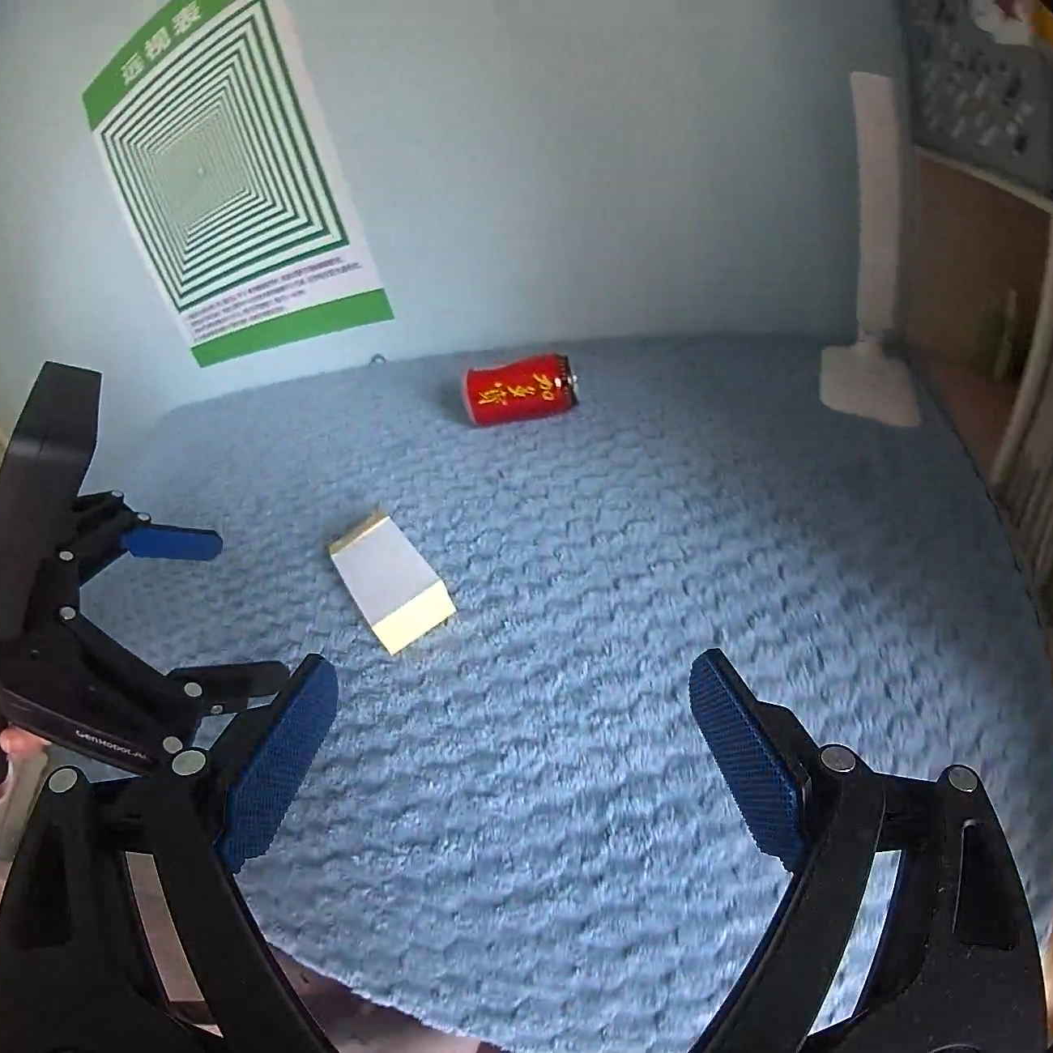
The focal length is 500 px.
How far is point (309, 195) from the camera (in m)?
0.532
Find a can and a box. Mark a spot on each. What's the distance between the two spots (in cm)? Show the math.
Can: pixel (521, 387), depth ≈ 47.0 cm
Box: pixel (394, 588), depth ≈ 34.7 cm
Gap in the image plane ≈ 20.2 cm
Depth gap = 47.0 - 34.7 = 12.3 cm
Distance = √(gap in the image plane² + depth gap²) = √(20.2² + 12.3²) = 23.7 cm
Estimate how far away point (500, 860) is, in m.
0.233
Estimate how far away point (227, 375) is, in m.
0.824
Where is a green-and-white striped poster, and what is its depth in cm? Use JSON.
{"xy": [232, 163], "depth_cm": 49.4}
